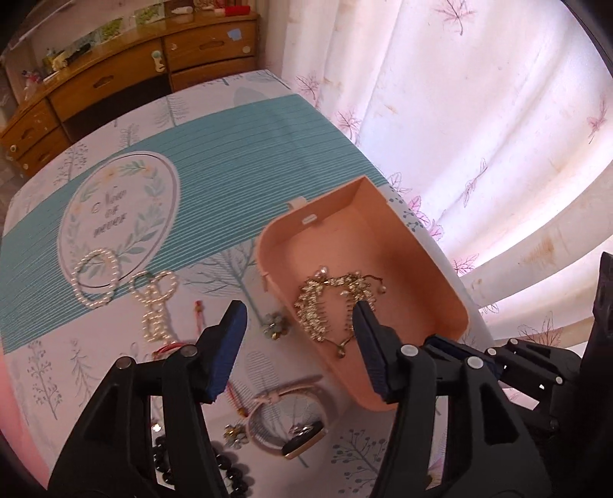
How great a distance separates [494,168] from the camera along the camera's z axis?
21.2 centimetres

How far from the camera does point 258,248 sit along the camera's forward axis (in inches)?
6.65

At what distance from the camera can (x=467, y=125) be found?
24.7cm

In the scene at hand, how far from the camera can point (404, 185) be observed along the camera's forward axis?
0.41 m

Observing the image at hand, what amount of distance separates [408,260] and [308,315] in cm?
11.0

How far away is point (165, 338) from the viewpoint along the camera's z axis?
0.567 ft

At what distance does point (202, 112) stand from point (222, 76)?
602 millimetres

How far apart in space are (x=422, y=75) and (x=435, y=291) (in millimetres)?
289

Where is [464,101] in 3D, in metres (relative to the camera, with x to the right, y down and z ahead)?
(0.229, -0.194, 0.224)

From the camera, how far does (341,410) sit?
165 millimetres

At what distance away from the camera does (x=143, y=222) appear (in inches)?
8.68

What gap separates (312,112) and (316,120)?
0.080 ft

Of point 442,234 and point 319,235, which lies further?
point 442,234

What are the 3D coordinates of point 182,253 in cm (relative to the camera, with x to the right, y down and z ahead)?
(-11.6, 1.3, 21.2)

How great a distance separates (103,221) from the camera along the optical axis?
8.39 inches

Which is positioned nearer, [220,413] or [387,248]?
[220,413]

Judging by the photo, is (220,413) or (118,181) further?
(118,181)

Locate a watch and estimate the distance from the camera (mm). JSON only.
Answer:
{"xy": [303, 441], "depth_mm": 140}
